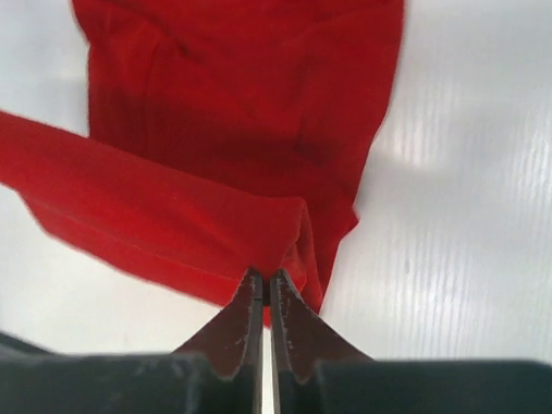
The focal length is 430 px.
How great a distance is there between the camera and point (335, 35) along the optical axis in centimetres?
25.6

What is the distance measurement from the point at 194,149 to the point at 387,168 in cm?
14.1

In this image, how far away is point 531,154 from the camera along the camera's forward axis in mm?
226

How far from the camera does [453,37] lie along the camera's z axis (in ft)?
0.763

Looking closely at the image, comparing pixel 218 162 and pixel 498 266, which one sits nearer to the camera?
pixel 498 266

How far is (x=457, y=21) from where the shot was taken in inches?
9.06

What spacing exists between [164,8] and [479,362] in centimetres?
32.7

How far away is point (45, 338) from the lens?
1.489ft

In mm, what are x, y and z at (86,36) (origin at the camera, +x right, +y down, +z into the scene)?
(-151, -136, 342)

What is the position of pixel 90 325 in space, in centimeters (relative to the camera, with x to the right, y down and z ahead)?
(-18.4, 11.7, 41.4)

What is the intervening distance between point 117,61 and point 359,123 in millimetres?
198

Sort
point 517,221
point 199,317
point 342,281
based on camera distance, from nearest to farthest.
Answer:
point 517,221 → point 342,281 → point 199,317

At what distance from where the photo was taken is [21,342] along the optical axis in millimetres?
476

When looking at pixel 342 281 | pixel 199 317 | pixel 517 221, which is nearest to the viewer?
pixel 517 221

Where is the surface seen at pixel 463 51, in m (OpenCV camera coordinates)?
(0.100, -0.083, 0.231)

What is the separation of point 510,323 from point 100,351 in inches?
14.34

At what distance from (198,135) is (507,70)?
0.653 feet

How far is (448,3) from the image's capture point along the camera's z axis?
23.1cm

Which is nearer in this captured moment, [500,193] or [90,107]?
[500,193]

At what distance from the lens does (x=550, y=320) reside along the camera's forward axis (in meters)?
0.235

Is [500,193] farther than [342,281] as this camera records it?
No

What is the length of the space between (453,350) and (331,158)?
5.61 inches

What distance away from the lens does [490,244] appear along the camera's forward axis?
0.241 m
